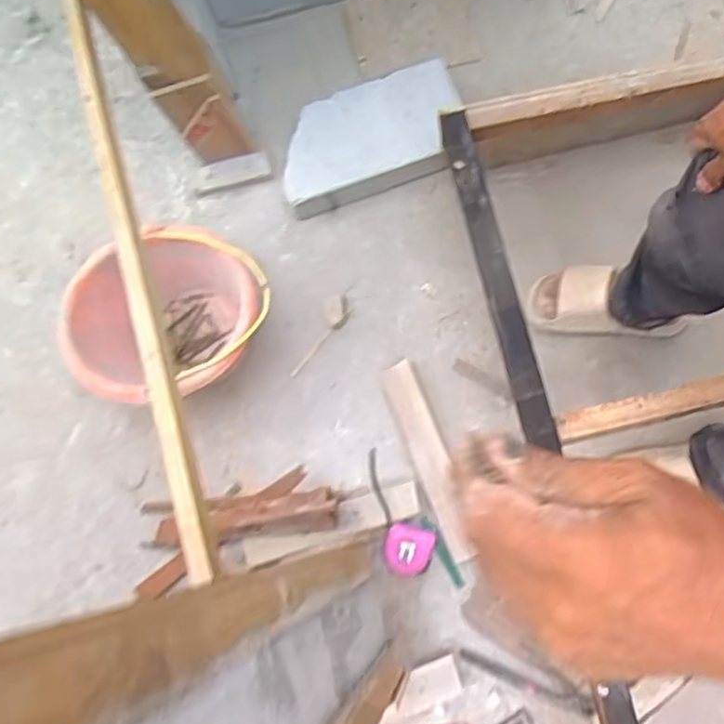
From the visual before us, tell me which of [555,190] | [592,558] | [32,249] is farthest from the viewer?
[32,249]

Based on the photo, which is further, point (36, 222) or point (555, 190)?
point (36, 222)

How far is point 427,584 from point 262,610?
0.700m

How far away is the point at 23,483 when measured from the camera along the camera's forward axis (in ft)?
4.581

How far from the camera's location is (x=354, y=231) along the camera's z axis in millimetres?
1388

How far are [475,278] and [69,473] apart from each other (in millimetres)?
777

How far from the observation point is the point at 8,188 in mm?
1595

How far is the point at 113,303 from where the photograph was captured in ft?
4.039

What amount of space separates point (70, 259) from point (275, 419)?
0.546 metres

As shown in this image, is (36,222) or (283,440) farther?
(36,222)

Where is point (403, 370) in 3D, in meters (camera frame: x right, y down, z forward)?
(0.088, 0.007, 1.300)

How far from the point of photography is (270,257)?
1385mm

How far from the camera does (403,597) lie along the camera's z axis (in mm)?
1249

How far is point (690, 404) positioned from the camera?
96.7 centimetres

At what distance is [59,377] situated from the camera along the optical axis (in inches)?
55.72

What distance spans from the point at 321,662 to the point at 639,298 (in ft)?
2.222

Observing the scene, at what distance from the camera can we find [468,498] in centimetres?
27.7

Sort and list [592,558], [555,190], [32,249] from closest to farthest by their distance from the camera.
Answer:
[592,558]
[555,190]
[32,249]

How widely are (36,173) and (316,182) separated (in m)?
0.647

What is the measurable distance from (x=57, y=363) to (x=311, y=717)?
973mm

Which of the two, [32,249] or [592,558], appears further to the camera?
[32,249]

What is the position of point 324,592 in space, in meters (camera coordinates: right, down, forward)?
(-0.027, 0.223, 0.759)

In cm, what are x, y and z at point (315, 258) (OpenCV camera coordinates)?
(-7.6, -20.7, 138.1)
